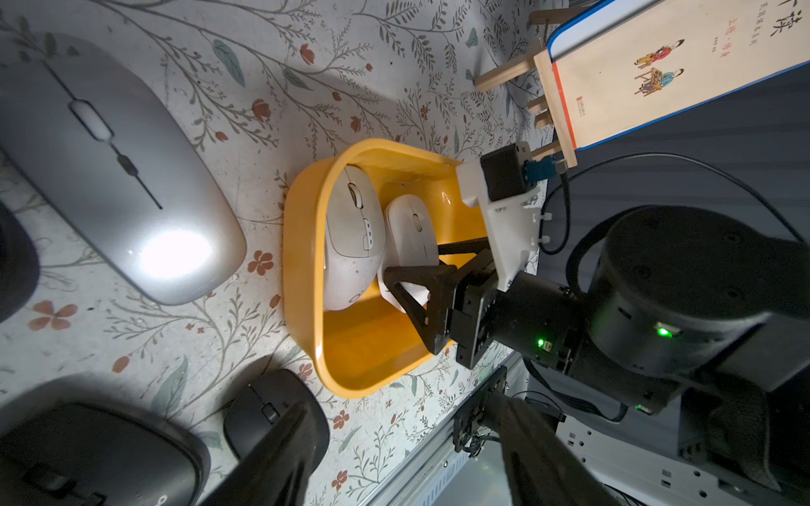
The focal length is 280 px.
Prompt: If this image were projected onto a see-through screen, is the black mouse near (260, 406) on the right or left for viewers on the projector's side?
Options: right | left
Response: left

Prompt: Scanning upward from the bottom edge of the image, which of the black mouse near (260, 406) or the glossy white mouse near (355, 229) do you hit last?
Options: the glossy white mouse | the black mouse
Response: the glossy white mouse

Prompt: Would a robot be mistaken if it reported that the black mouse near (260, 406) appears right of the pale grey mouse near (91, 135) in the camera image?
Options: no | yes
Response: no

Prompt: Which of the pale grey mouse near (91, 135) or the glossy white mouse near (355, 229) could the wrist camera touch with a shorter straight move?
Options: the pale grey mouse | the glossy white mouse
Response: the pale grey mouse

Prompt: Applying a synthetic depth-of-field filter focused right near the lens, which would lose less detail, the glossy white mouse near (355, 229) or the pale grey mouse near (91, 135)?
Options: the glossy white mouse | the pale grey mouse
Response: the pale grey mouse

